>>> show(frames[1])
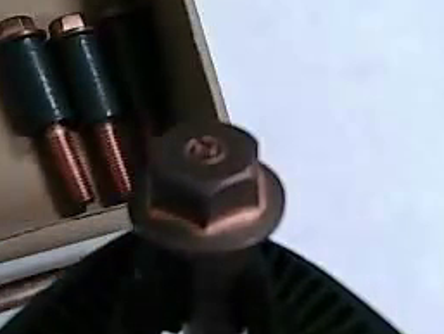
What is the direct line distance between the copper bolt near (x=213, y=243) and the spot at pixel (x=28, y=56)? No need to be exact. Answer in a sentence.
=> The Euclidean distance from the copper bolt near (x=213, y=243) to the spot at pixel (x=28, y=56) measures 0.19 m.
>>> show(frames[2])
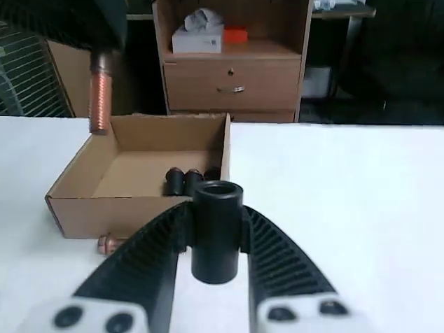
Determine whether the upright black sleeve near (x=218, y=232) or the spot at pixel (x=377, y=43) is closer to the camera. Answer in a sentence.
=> Between the upright black sleeve near (x=218, y=232) and the spot at pixel (x=377, y=43), the one closer to the camera is the upright black sleeve near (x=218, y=232).
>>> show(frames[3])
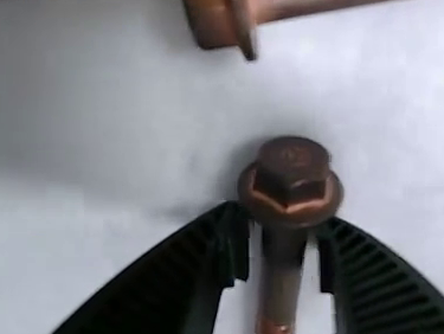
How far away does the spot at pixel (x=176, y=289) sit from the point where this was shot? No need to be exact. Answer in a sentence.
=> Looking through the camera, the spot at pixel (x=176, y=289) is about 0.10 m away.
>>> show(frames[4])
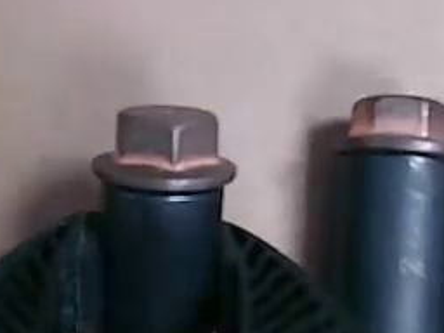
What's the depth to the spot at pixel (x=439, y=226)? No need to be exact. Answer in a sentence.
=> The z-distance from the camera to the spot at pixel (x=439, y=226) is 0.14 m.
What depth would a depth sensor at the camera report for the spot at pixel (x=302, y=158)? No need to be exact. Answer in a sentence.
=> From the viewpoint of this photo, the spot at pixel (x=302, y=158) is 0.15 m away.
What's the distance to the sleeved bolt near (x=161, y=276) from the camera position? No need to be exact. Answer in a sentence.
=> The camera's distance to the sleeved bolt near (x=161, y=276) comes out to 0.12 m.
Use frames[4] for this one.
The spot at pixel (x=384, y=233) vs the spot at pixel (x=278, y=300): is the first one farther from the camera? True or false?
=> True
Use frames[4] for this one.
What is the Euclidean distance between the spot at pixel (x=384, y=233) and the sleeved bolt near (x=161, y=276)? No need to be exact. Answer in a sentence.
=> distance from the spot at pixel (x=384, y=233) to the sleeved bolt near (x=161, y=276) is roughly 0.04 m
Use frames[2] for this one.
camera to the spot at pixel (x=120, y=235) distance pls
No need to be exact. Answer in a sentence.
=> The spot at pixel (x=120, y=235) sits 0.28 m from the camera.
